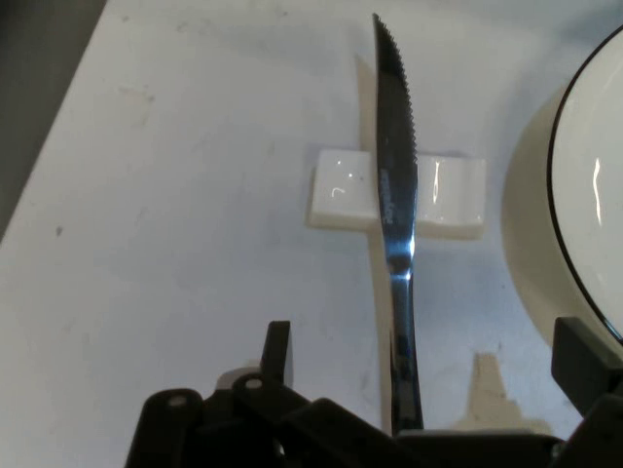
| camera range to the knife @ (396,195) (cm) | 25 |
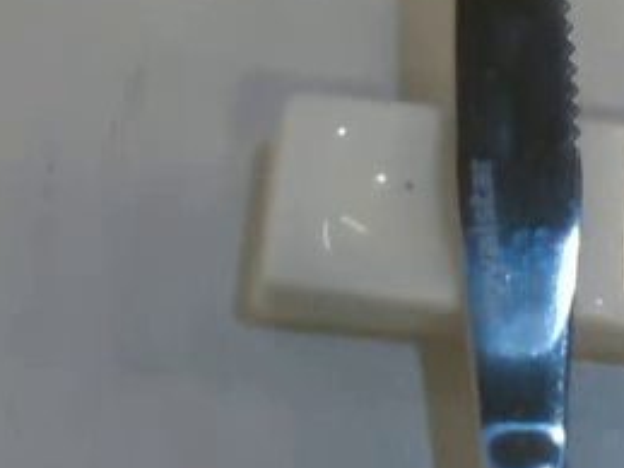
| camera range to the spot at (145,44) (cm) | 24 |
